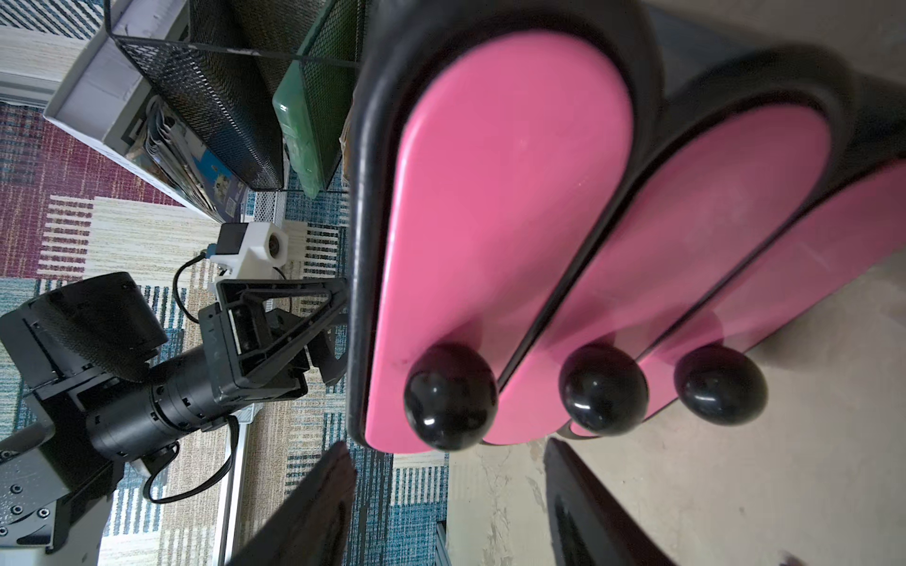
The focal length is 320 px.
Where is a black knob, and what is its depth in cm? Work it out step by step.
Location: (451, 386)
Edge pixels: (404, 404), (496, 390)
Span in pixels = √((496 - 404)² + (404 - 390)²) = 93 px
True span ≈ 2.9 cm
Distance from the camera = focal length × true span / span in pixels = 320 × 2.9 / 93 = 10.0 cm
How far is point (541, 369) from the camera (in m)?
0.130
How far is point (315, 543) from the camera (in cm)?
7.1
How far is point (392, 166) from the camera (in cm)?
6.3
